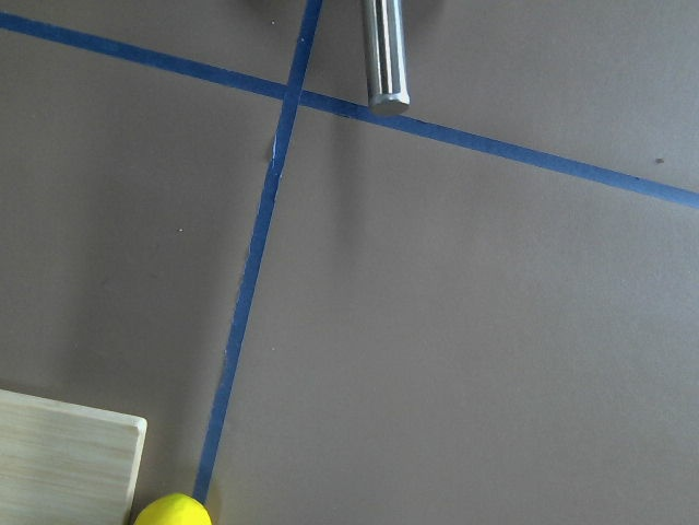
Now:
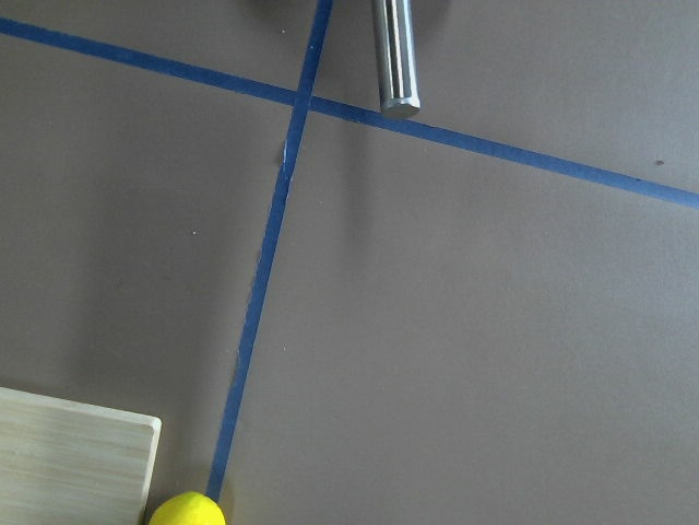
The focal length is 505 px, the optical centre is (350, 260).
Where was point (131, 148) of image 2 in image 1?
[116, 142]
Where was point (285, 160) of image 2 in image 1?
[275, 155]
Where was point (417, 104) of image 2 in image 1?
[406, 100]
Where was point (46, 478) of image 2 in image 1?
[29, 479]
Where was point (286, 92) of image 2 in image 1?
[276, 85]
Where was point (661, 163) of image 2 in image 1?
[661, 161]
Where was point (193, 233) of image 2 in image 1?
[180, 230]
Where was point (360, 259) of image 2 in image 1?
[351, 258]
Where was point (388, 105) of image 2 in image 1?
[376, 101]
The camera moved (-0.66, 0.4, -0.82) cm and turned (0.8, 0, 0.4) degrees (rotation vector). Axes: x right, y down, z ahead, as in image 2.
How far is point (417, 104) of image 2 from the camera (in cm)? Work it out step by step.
Match in image 1: (406, 100)
Lens distortion: small
With the camera's turn undone = (406, 100) rotated by (-0.8, 0, -0.4) degrees = (405, 107)
Disparity in x = 405 - 417 = -12 px
Pixels from centre = 405 - 350 = 55 px
Depth = (focal length * move right - pixels from centre * move ahead) / disparity = (505 * (-0.66) - 55 * (-0.82)) / (-12) = (-333.3 - (-45.1)) / (-12) = -288.2 / (-12) = 24.0 cm
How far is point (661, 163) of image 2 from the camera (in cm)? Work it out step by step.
Match in image 1: (661, 161)
Lens distortion: small
With the camera's turn undone = (661, 161) rotated by (-0.8, 0, -0.4) degrees = (659, 166)
Disparity in y = 166 - 163 = 3 px, too small to triangulate
Estimated depth ~ 36.5 cm
